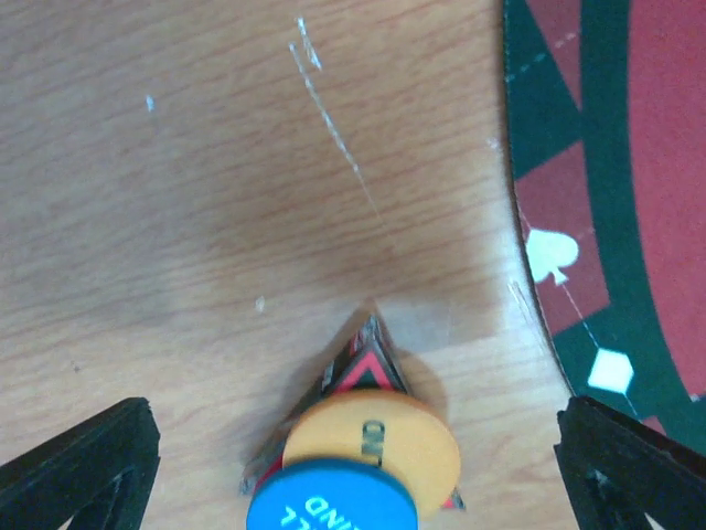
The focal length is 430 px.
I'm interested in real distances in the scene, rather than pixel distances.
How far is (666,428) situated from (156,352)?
0.149 meters

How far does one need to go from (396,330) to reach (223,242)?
0.167ft

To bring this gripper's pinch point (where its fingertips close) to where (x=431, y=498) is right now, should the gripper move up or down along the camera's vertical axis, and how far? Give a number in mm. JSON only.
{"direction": "down", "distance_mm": 30}

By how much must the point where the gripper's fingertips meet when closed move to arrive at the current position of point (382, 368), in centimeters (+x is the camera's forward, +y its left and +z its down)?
(1.6, -0.7, -0.9)

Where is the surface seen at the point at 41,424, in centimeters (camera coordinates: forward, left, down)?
(13.1, 9.5, 4.9)

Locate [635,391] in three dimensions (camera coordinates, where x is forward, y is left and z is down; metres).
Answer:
(0.121, -0.081, 0.035)

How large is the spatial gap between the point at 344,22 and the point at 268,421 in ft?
0.352

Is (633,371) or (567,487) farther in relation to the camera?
(633,371)

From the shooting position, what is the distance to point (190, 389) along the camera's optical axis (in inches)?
4.92

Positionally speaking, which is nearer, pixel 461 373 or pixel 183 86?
pixel 183 86

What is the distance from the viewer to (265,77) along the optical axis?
94mm

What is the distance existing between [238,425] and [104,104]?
93 millimetres

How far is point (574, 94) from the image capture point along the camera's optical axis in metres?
0.092

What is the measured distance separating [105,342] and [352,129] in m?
0.089

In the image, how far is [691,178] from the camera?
9.9cm

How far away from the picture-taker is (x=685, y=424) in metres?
0.125

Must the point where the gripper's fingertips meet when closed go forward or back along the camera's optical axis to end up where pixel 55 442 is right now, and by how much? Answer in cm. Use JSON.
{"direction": "back", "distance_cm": 2.4}

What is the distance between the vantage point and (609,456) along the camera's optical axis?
3.00 inches

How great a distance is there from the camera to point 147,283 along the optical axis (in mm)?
113

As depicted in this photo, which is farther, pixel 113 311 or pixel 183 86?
pixel 113 311

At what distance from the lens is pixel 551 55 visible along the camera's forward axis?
0.295 feet

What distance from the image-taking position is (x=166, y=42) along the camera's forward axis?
0.091m

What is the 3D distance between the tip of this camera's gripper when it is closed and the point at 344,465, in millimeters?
25

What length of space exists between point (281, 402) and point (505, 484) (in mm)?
76

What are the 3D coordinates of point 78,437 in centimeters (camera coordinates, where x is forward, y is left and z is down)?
(7.3, 4.6, 2.9)
